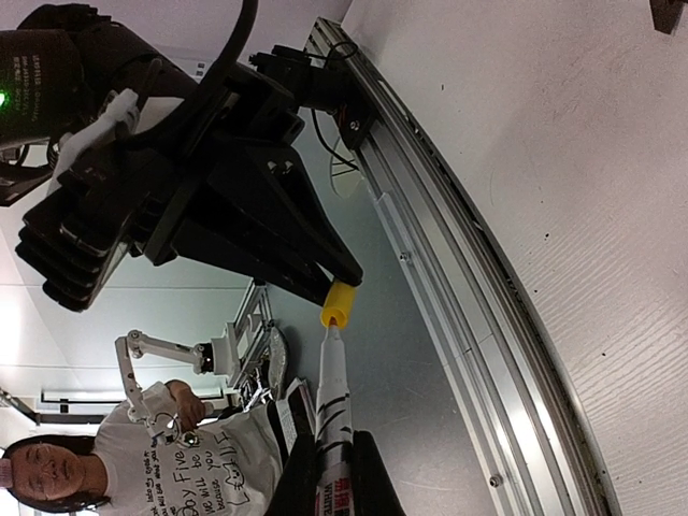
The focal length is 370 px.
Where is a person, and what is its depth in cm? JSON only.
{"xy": [65, 473], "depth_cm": 64.3}
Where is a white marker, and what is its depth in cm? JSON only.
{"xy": [334, 415], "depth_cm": 9.6}
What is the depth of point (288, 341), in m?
0.710
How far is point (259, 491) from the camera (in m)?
0.864
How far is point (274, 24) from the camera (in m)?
0.570
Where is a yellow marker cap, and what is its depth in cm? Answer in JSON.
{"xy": [339, 304], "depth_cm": 15.5}
